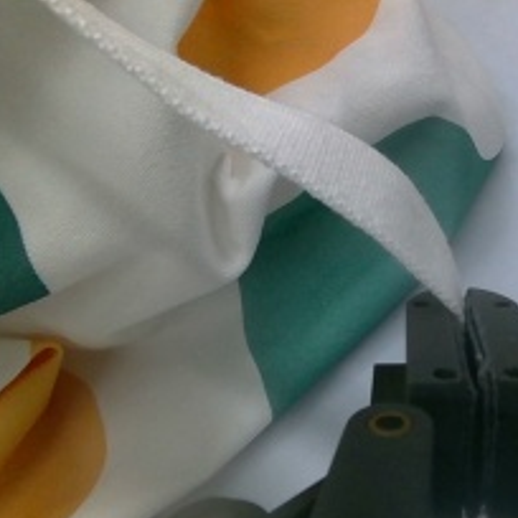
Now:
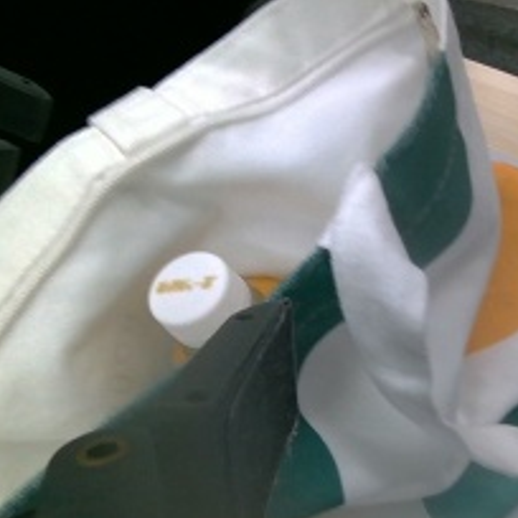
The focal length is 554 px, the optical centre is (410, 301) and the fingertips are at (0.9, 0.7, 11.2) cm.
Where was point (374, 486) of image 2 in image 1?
[90, 246]
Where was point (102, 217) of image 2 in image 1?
out of view
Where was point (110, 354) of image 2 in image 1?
out of view
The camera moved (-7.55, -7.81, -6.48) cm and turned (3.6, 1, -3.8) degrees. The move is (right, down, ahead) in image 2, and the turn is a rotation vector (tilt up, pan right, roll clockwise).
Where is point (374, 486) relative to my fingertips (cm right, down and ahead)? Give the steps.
In image 1: (90, 246)
Lens distortion: small
With the camera's turn undone = (90, 246) rotated by (-3.6, -1, 3.8) degrees = (82, 259)
Shift in x = 82 - 374 = -292 px
Pixels from centre = 82 - 410 = -328 px
Depth = (focal length · move right - pixels from centre · move ahead) / shift = (554 · (-7.55) - (-328) · (-6.48)) / (-292) = (-4182.7 - 2125.44) / (-292) = -6308.14 / (-292) = 21.6 cm
Right of the camera = (x - centre x) · depth / focal length = (374 - 410) · 21.6 / 554 = -1.4 cm
Down from the camera = (y - centre y) · depth / focal length = (486 - 301) · 21.6 / 554 = 7.2 cm
From the fingertips = (right, down, depth) - fingertips = (-1.4, 7.2, 21.6) - (0.9, 0.7, 11.2) = (-2.3, 6.5, 10.4) cm
Would the fingertips close on that exact spot? no
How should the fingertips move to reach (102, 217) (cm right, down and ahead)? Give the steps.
In image 1: out of view, so can't triangulate
Depth ≈ 18.3 cm
Right of the camera = (x - centre x) · depth / focal length = (102 - 410) · 18.3 / 554 = -10.2 cm
Down from the camera = (y - centre y) · depth / focal length = (217 - 301) · 18.3 / 554 = -2.8 cm
From the fingertips = (right, down, depth) - fingertips = (-10.2, -2.8, 18.3) - (0.9, 0.7, 11.2) = (-11.1, -3.5, 7.1) cm
Would the fingertips close on that exact spot? no
